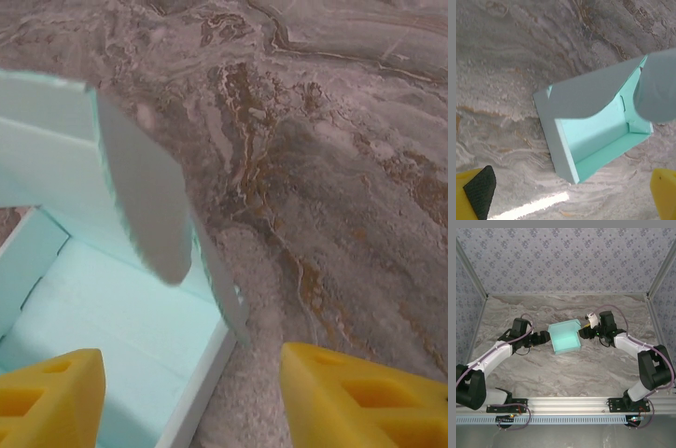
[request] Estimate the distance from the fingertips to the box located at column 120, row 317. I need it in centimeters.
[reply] 14.9
